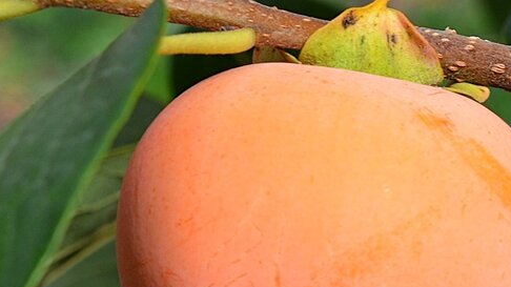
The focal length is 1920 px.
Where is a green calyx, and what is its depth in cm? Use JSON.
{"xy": [380, 48], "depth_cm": 33.5}
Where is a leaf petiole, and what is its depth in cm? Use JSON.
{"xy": [208, 42], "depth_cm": 32.7}
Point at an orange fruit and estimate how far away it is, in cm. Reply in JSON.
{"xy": [335, 245], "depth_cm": 30.6}
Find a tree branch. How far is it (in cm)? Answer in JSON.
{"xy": [451, 44], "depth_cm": 33.9}
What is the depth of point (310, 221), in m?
0.306
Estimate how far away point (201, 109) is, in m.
0.317
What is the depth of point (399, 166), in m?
0.310
